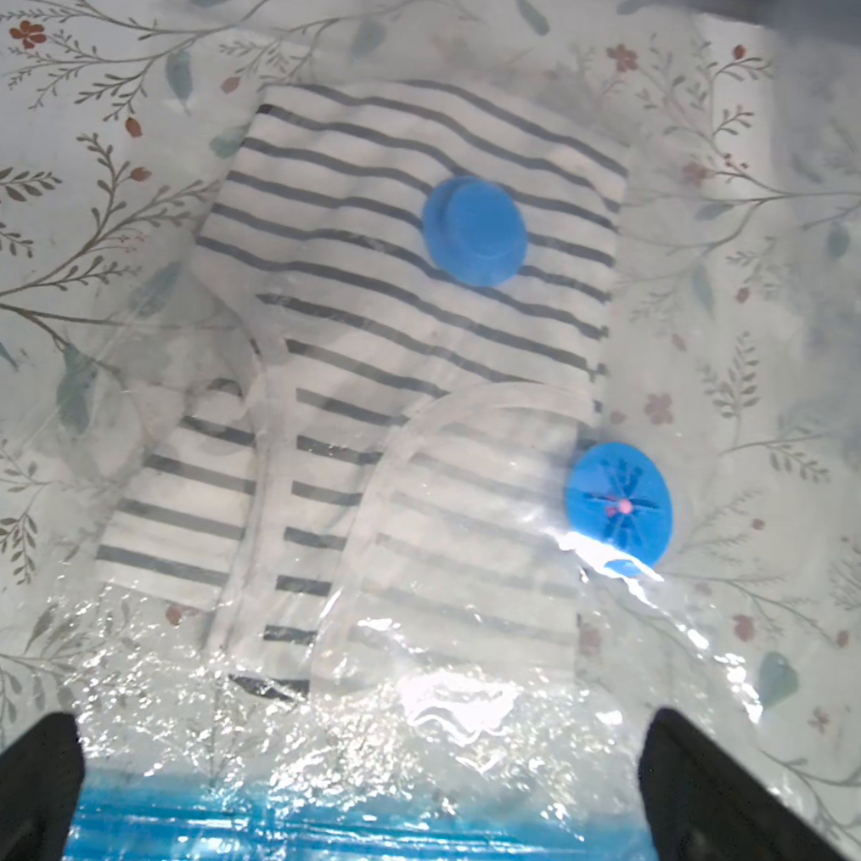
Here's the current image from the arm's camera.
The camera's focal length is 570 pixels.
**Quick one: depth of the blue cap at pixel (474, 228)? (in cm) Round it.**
28 centimetres

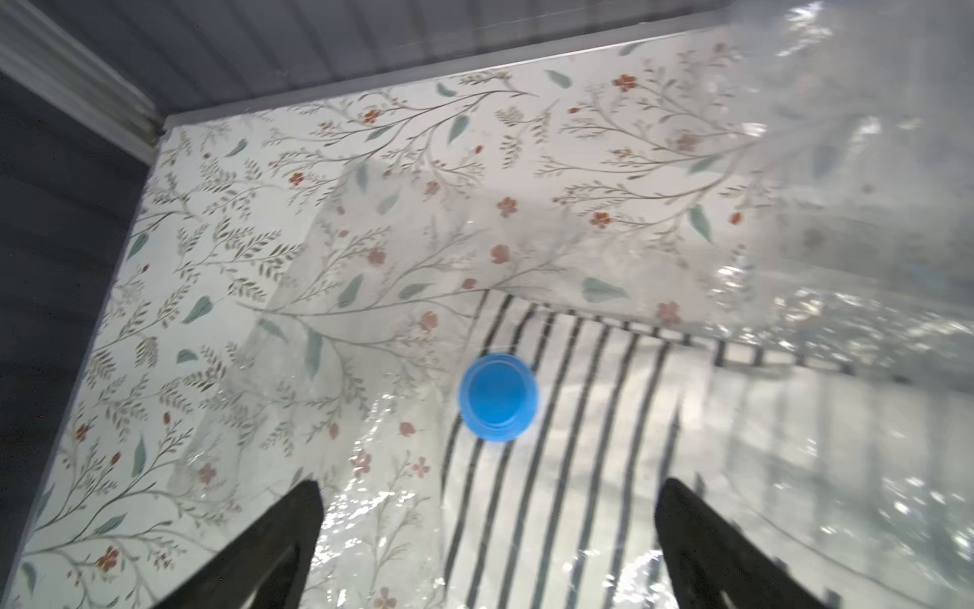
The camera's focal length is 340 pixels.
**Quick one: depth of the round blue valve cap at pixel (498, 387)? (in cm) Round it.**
21 centimetres

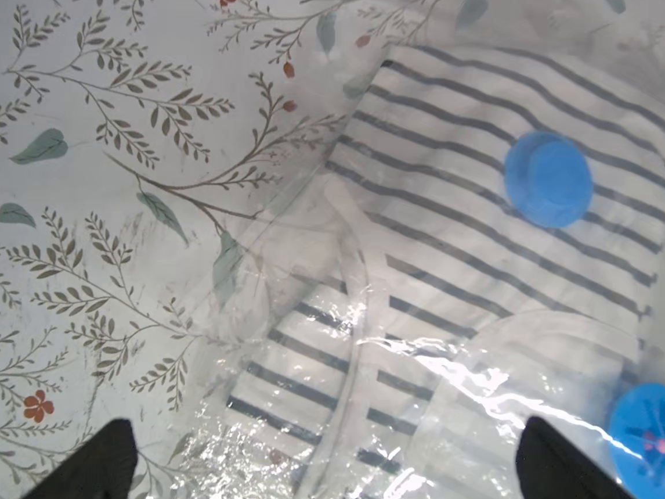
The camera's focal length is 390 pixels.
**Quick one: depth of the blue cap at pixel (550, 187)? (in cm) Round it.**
22 centimetres

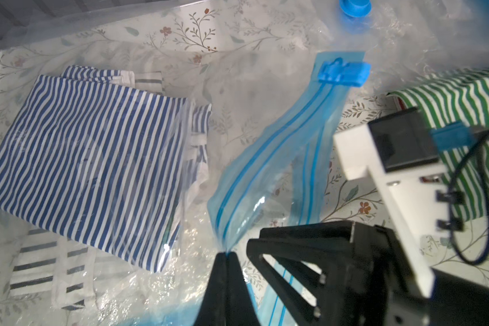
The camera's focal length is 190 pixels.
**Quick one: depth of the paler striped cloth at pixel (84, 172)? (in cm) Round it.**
27 centimetres

